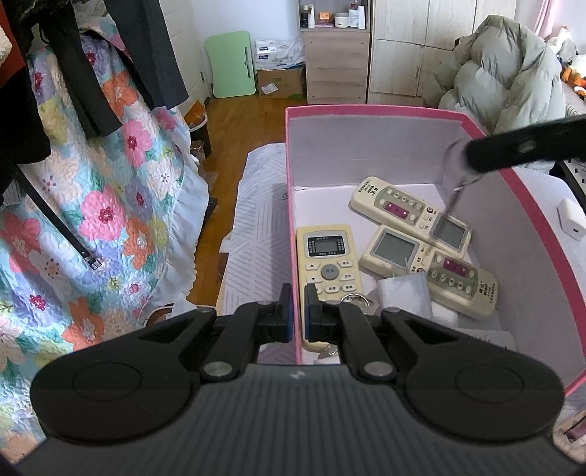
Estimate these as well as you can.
From the viewpoint of this photo, the spot at pixel (x=253, y=87) is 207.9 cm away.
Measured from the camera, the spot at pixel (x=479, y=42) sits behind the folded white paper at (x=403, y=291) by 49.0 cm.
Between the spot at pixel (x=93, y=212) and the white quilted bed cover at (x=253, y=234), the one more in the foreground is the white quilted bed cover at (x=253, y=234).
The distance separating the folded white paper at (x=403, y=291) and the white quilted bed cover at (x=253, y=234) is roughly 16.2 cm.
